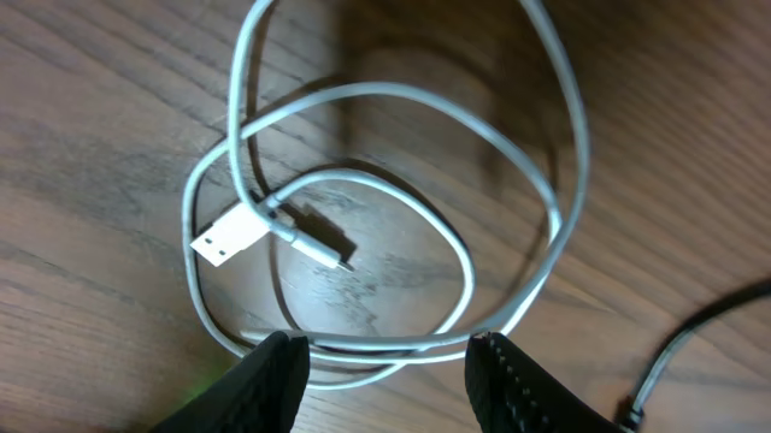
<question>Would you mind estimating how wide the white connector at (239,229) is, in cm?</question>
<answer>1.2 cm, roughly.</answer>
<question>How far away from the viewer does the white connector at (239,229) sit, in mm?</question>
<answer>129 mm or so.</answer>
